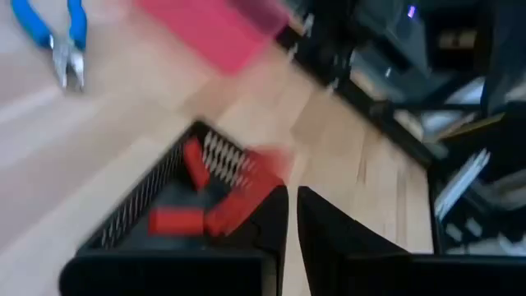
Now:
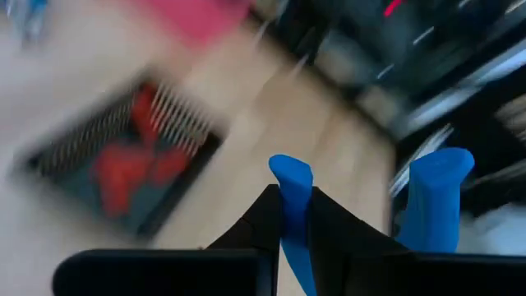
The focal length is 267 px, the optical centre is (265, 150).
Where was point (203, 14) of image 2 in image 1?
[243, 41]
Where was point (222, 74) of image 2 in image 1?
[260, 102]
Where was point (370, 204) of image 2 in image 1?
[414, 237]
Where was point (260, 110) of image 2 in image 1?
[300, 140]
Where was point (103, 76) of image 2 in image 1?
[144, 115]
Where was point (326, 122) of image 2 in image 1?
[363, 148]
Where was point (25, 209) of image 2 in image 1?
hidden
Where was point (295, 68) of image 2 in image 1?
[327, 91]
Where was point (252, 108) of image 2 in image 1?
[293, 139]
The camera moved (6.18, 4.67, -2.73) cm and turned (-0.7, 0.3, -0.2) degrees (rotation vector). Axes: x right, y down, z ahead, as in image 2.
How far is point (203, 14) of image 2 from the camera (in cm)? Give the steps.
Same point in image 1: (243, 41)
Lens distortion: small
Corrected for the turn = (243, 41) rotated by (0.7, -0.3, 0.2) degrees = (242, 37)
Disparity in x = 242 - 203 = 39 px
Pixels from centre = 242 - 265 = -23 px
Depth = (focal length · move right - pixels from centre · move ahead) / disparity = (267 · 6.18 - (-23) · (-2.73)) / 39 = (1650.06 - 62.79) / 39 = 1587.27 / 39 = 40.7 cm
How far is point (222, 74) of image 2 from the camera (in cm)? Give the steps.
Same point in image 1: (260, 102)
Lens distortion: small
Corrected for the turn = (260, 102) rotated by (0.7, -0.3, 0.2) degrees = (259, 99)
Disparity in x = 259 - 222 = 37 px
Pixels from centre = 259 - 265 = -6 px
Depth = (focal length · move right - pixels from centre · move ahead) / disparity = (267 · 6.18 - (-6) · (-2.73)) / 37 = (1650.06 - 16.38) / 37 = 1633.68 / 37 = 44.2 cm
